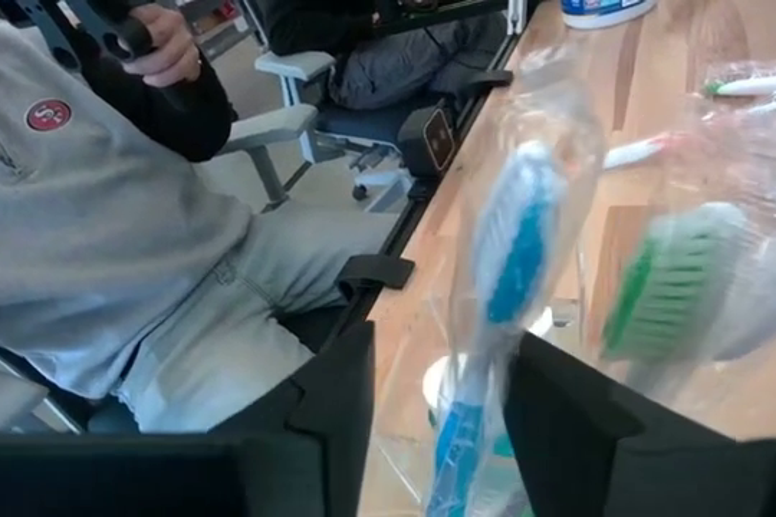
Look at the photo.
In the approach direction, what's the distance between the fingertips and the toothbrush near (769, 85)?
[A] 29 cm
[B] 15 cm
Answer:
[A] 29 cm
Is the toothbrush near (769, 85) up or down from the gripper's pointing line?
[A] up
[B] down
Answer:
[A] up
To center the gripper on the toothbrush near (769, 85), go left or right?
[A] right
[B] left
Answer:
[A] right
